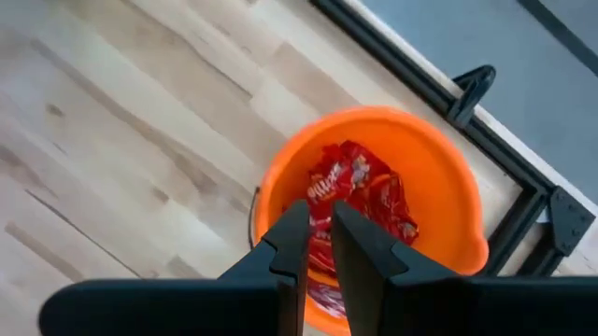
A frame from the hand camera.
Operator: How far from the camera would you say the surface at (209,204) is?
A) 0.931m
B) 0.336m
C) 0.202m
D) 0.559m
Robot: B
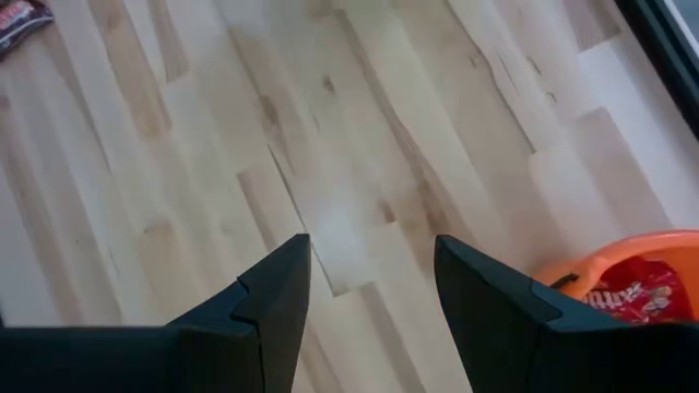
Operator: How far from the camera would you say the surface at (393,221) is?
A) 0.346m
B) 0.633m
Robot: A
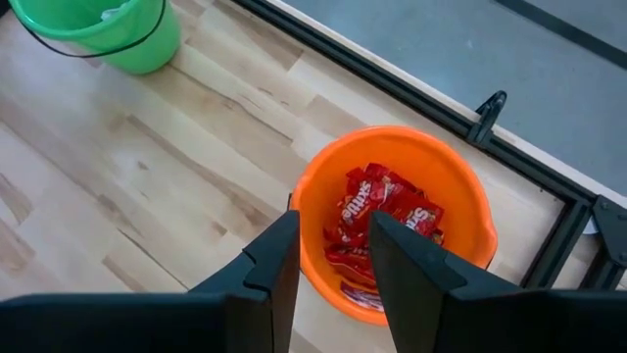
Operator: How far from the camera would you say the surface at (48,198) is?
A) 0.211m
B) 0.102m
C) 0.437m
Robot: C
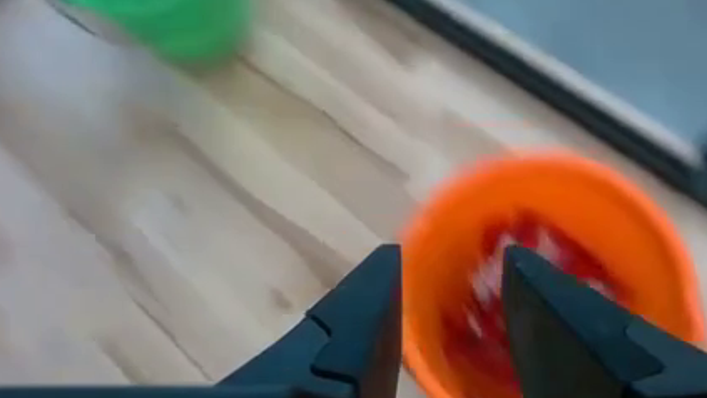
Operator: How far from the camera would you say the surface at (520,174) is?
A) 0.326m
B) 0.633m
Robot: A
